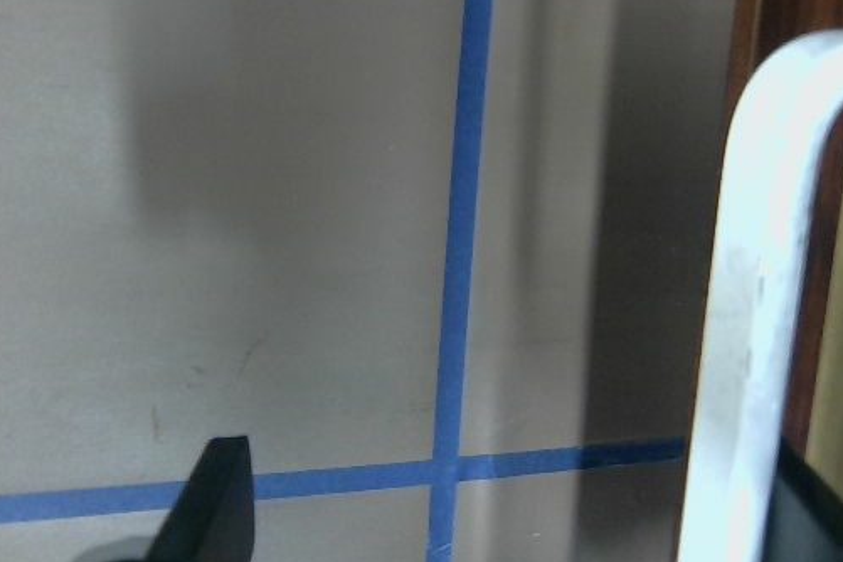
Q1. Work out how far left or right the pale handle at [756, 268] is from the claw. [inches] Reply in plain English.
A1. Seen from the wrist camera, the pale handle at [756, 268] is offset from the fingertips by 1.7 in right.

